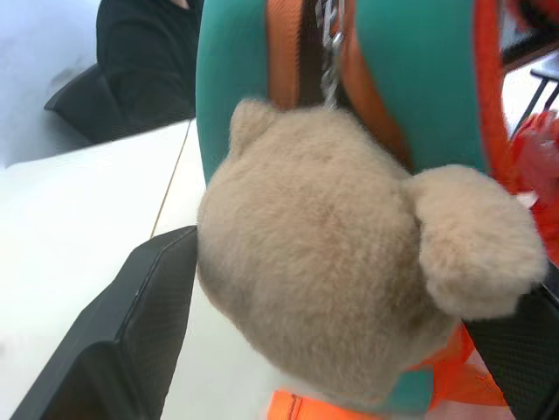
How broad is the plush located at (341,280)? -> 2.8 inches
How far away from the viewer does the plush located at (341,280) sit? -> 2.6 inches
